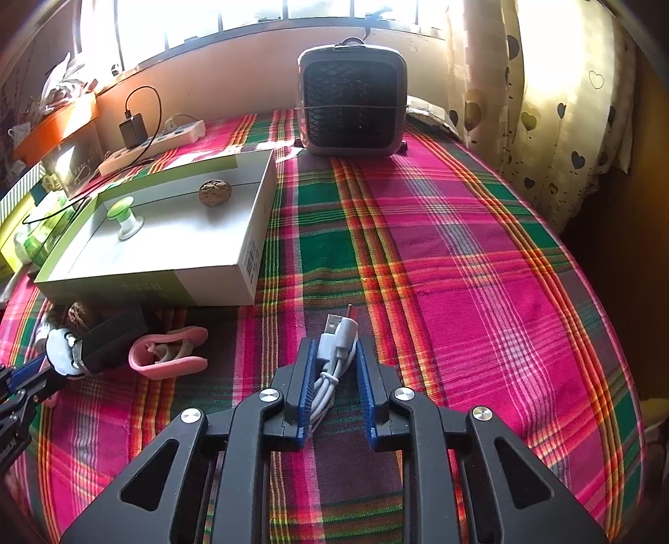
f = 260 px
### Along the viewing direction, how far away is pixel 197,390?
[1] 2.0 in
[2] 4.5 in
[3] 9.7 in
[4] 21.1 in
2

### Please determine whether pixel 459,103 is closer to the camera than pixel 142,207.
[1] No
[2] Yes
1

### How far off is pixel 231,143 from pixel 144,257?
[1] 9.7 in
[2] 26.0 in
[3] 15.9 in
1

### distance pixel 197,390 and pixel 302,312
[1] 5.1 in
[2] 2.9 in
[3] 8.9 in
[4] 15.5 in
2

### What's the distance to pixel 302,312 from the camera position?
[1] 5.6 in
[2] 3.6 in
1

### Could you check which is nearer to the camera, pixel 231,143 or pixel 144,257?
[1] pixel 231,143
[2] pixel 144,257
2

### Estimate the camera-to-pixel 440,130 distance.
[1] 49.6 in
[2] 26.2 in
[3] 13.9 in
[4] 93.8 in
3

